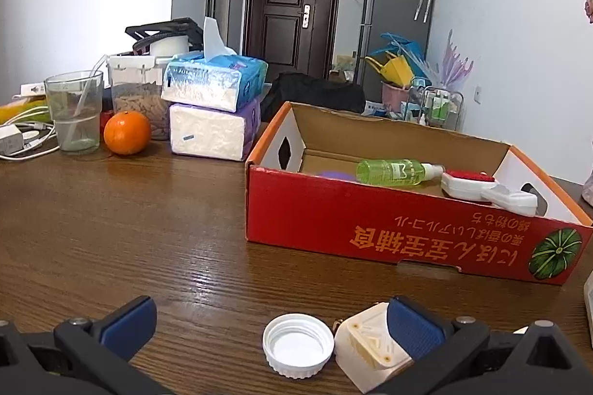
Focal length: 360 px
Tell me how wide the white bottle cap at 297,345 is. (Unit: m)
about 0.041 metres
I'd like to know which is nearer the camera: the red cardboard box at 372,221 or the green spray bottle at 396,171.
the red cardboard box
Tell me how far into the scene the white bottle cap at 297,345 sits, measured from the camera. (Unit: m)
about 0.201 metres
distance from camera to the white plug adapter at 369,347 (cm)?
about 17.6 centimetres
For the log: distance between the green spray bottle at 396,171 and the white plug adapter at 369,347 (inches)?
about 10.7 inches
